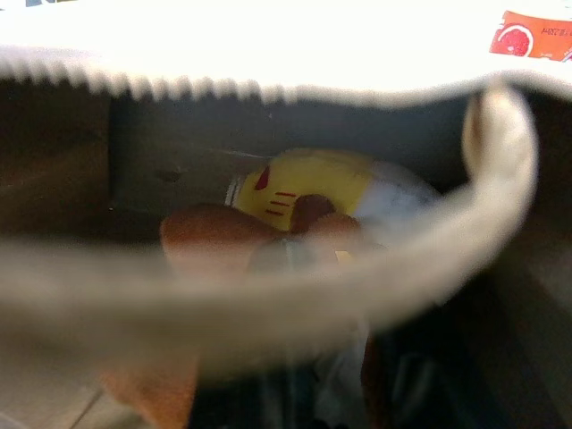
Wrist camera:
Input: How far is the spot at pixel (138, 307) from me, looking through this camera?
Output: Roughly 3 in from the viewpoint.
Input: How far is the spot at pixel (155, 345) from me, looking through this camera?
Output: Roughly 3 in from the viewpoint.
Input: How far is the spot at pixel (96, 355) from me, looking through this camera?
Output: Roughly 4 in from the viewpoint.
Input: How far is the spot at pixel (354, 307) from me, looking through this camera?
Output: Roughly 3 in from the viewpoint.
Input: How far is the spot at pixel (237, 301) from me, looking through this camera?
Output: Roughly 3 in from the viewpoint.
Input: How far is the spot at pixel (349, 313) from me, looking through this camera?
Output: Roughly 3 in from the viewpoint.
